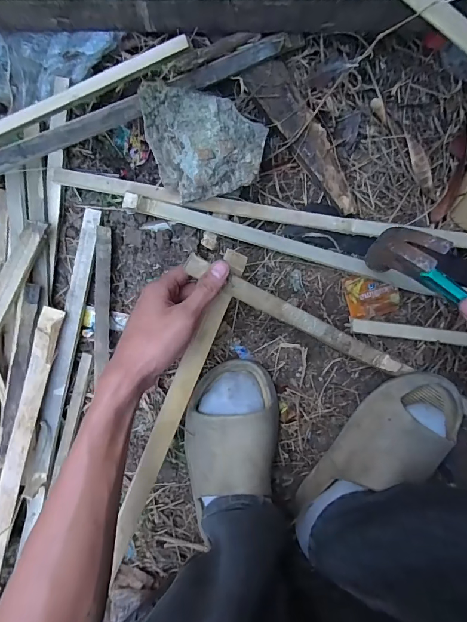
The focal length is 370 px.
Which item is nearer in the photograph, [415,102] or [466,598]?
[466,598]

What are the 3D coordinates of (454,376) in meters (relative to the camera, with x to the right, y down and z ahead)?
(0.294, 0.087, 0.492)

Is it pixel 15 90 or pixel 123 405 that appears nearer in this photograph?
pixel 123 405

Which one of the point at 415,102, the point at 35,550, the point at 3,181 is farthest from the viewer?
the point at 415,102

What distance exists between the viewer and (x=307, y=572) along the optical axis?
0.436 meters

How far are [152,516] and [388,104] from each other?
1.988 feet

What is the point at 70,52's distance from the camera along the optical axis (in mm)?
372

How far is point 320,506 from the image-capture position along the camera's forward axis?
17.49 inches

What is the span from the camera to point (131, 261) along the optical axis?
0.437 m

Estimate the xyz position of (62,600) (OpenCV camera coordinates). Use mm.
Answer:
(-120, 203, 259)

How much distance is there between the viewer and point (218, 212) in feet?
1.371

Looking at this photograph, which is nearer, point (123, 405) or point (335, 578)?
point (123, 405)

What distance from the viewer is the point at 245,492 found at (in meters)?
0.399

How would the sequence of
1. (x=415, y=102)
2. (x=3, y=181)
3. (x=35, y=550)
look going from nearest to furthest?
(x=35, y=550), (x=3, y=181), (x=415, y=102)

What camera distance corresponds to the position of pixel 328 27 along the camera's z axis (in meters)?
0.348

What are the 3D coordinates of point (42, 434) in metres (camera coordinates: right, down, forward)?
(-0.234, 0.152, 0.454)

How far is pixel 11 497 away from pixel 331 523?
0.376 meters

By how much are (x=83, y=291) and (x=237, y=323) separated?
0.606 feet

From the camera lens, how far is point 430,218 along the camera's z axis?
461 mm

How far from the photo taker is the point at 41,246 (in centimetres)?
40.6

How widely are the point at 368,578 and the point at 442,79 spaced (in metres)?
0.543

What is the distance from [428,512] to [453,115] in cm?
44.5

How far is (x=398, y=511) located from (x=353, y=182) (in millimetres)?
351
